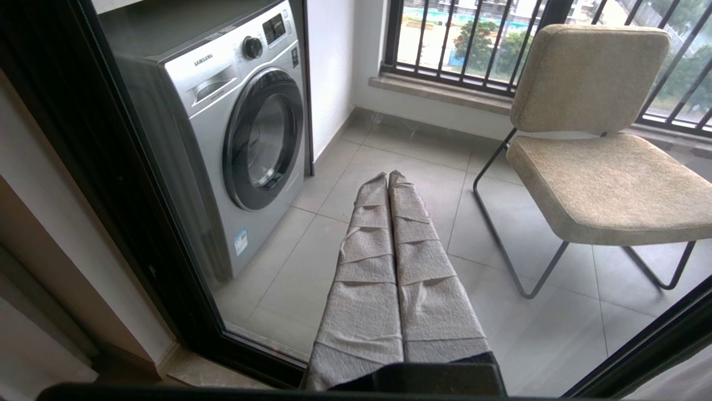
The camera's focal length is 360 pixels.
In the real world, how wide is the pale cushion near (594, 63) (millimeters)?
514
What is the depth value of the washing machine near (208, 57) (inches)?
34.2
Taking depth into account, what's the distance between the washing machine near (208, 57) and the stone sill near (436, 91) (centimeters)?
130.4
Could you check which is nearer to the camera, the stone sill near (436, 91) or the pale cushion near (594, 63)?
pale cushion
